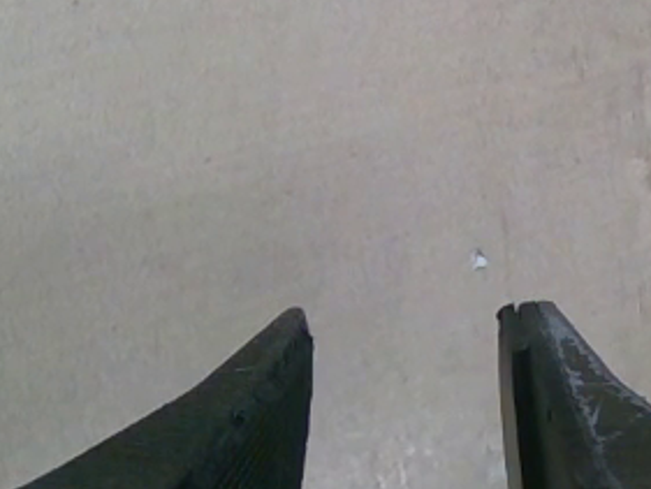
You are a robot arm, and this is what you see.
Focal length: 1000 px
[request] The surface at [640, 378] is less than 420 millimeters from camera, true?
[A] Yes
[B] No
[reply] A
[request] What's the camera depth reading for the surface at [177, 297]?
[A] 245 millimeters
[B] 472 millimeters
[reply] A
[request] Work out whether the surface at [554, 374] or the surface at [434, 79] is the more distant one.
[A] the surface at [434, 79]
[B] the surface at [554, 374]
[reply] A
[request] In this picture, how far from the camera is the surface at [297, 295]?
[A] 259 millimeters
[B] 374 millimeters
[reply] A
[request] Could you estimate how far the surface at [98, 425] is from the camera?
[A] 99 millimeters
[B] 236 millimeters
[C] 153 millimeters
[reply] B
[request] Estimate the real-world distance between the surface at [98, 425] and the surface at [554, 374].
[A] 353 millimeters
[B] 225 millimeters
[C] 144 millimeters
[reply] C
